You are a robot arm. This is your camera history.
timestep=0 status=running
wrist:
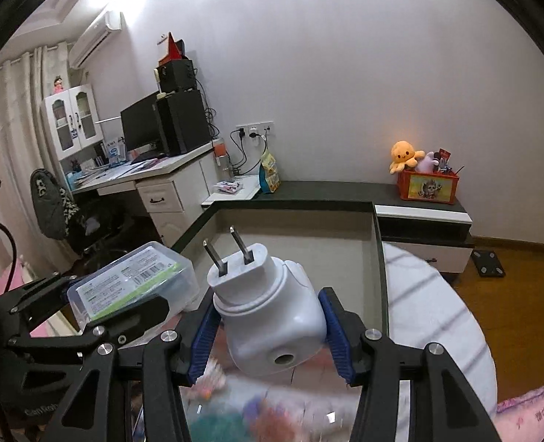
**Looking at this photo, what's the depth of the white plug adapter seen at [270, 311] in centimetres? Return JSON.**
{"result_cm": 7.6}

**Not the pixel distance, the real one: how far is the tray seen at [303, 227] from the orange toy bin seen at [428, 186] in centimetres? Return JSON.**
{"result_cm": 91.8}

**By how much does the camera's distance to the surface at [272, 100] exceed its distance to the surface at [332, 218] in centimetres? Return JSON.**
{"result_cm": 80.9}

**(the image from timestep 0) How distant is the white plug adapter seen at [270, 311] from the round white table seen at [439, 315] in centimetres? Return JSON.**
{"result_cm": 22.7}

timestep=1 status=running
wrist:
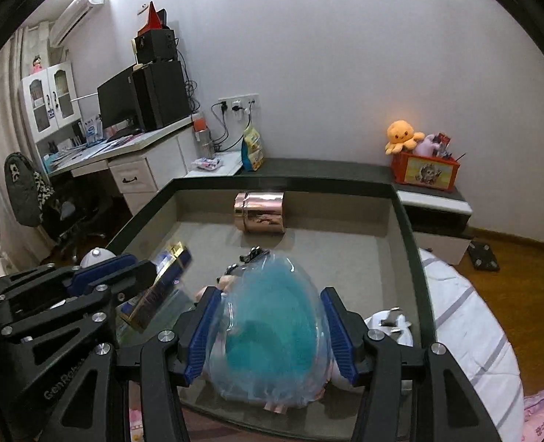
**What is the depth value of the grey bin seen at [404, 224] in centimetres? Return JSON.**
{"result_cm": 17.1}

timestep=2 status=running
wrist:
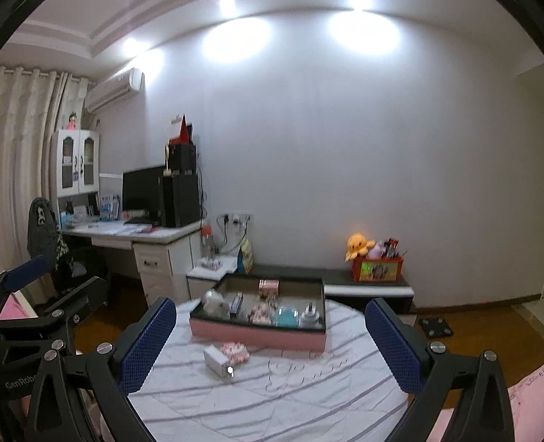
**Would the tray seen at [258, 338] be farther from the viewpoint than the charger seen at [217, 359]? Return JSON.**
{"result": true}

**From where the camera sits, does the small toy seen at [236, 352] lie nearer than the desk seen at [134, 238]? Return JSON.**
{"result": true}

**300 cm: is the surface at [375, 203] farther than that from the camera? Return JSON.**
{"result": false}

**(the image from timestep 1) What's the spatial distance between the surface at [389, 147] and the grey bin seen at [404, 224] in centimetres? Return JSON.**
{"result_cm": 91.4}

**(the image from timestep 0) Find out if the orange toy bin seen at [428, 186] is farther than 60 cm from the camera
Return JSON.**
{"result": true}

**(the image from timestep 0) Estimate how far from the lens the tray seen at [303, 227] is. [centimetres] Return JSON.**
{"result_cm": 35.7}

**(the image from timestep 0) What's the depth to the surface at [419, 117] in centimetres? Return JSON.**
{"result_cm": 91.4}

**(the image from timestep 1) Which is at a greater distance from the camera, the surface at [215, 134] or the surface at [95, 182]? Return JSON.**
{"result": "surface at [95, 182]"}

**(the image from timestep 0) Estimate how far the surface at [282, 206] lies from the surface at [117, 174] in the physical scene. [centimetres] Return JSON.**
{"result_cm": 137.5}

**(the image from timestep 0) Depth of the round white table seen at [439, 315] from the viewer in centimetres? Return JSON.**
{"result_cm": 18.4}

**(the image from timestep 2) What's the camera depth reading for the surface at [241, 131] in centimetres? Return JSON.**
{"result_cm": 151.2}

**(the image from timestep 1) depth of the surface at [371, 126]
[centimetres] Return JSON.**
{"result_cm": 99.0}

